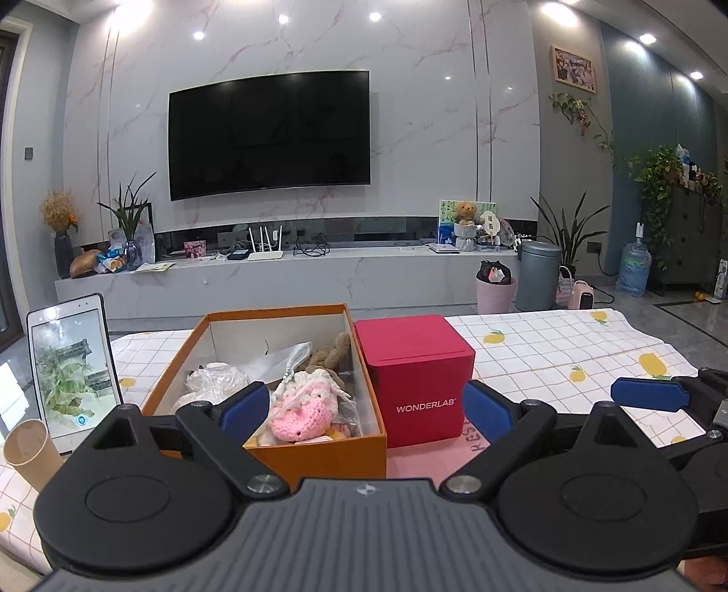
Q: what is distance of the red box at (426, 408) to the camera
No need to be exact.
A: approximately 0.4 meters
Q: what is distance of the point at (411, 185) to the camera
No need to be exact.
A: approximately 1.9 meters
Q: Which is farther away in this picture, the point at (436, 242) or the point at (370, 109)?
A: the point at (436, 242)
Q: Checking: how far is the point at (121, 327) from my camera right now? No need to be exact.
A: approximately 1.6 meters
